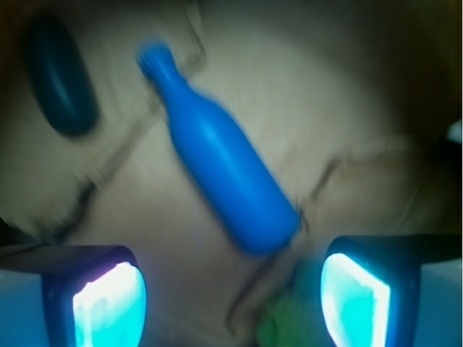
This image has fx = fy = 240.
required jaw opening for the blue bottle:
31 millimetres
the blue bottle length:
110 millimetres
